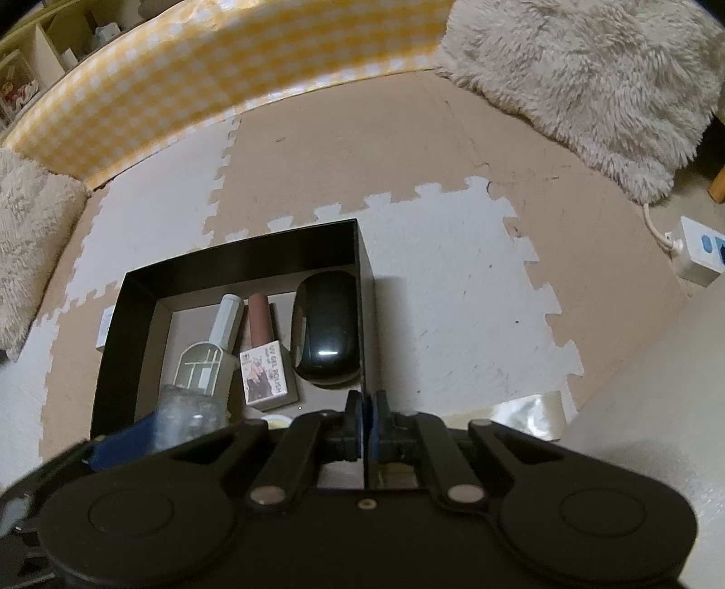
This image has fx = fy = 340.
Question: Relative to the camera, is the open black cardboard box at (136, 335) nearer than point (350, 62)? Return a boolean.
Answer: true

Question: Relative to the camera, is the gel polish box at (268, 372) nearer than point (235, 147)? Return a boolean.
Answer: true

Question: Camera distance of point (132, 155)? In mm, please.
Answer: Point (132, 155) lies at roughly 456 mm from the camera.

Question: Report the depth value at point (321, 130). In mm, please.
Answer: From where the picture was taken, point (321, 130) is about 369 mm away.

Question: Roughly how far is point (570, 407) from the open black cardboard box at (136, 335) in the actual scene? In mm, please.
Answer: Taking depth into account, point (570, 407) and the open black cardboard box at (136, 335) are 330 mm apart.

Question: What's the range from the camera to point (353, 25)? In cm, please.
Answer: Point (353, 25) sits 33.8 cm from the camera.

